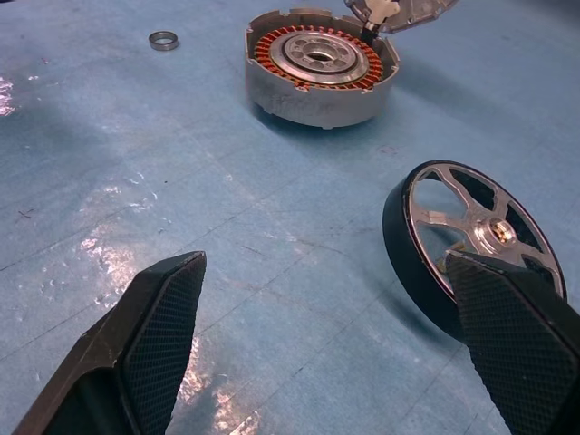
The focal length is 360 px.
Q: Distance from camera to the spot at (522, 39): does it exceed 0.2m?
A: yes
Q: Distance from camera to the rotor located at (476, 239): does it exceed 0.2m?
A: no
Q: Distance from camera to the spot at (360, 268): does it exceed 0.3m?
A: no
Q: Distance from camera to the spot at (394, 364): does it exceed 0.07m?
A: yes
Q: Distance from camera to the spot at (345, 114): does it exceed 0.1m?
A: yes
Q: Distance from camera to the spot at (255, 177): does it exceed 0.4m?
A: no
